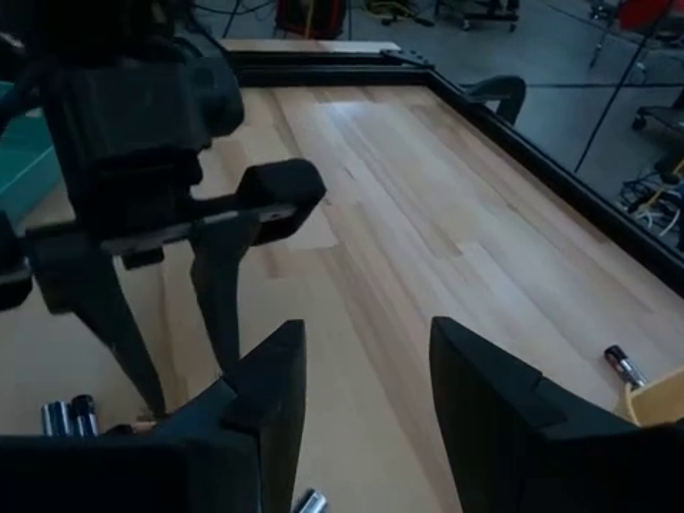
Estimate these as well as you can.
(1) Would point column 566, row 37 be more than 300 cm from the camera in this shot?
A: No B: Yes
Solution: B
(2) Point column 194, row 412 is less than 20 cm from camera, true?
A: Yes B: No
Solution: A
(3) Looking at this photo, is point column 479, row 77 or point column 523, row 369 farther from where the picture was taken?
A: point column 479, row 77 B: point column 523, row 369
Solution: A
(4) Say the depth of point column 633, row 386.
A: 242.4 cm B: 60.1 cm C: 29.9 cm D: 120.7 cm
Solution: C
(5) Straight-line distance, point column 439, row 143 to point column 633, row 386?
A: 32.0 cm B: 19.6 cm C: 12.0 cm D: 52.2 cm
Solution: A
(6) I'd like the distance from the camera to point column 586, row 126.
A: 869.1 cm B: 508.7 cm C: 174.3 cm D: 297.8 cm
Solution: D
